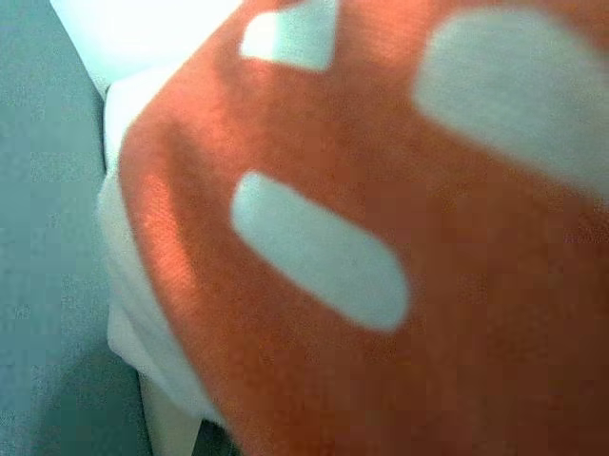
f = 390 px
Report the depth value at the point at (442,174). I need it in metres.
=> 0.078
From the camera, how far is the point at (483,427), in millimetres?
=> 69
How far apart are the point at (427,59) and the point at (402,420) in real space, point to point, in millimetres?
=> 73
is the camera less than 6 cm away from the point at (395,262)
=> nope
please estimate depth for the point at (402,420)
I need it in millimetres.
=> 76
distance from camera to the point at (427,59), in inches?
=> 3.1
